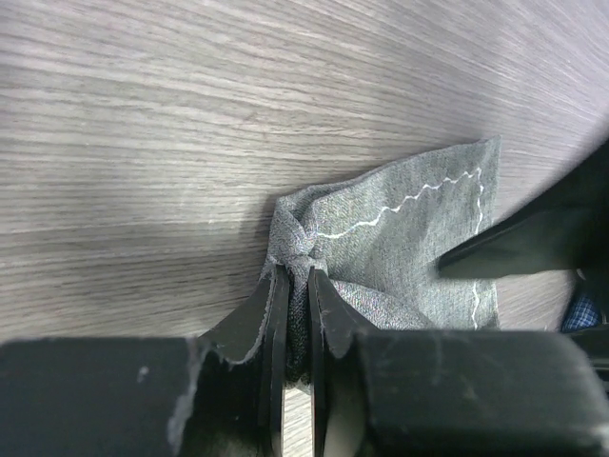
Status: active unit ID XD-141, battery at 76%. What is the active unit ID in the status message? The active unit ID is XD-141.
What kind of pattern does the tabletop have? Streaky wood grain
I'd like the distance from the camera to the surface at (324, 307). roughly 9.9 centimetres
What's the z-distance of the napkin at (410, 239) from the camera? roughly 22.1 centimetres
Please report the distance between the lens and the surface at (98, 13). roughly 10.8 centimetres
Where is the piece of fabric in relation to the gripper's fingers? Part of it is bunched up between the gripper's fingers.
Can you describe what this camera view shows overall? A dark gripper reaches in from the bottom of the view and pinches a bunched-up part of a grey cloth with pale stitching. The cloth lies on a greyish surface with a wood-grain look. A blurry dark shape juts in from the right, with a bit of something blue near the edge.
